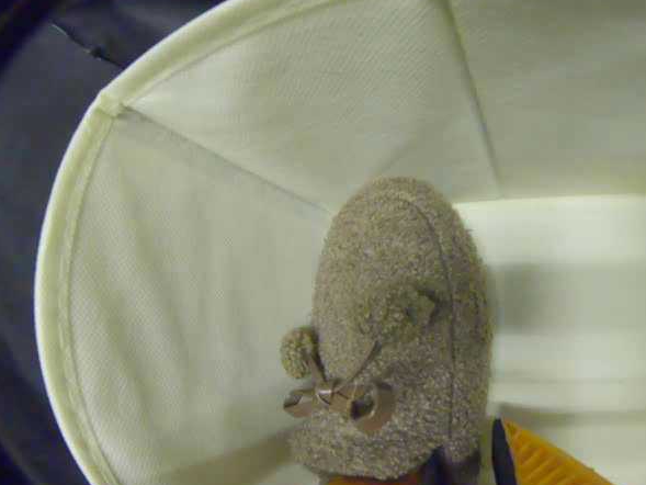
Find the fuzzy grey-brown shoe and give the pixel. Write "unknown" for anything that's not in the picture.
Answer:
[398, 329]
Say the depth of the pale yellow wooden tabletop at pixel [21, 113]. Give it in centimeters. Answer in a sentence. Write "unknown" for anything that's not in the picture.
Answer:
unknown
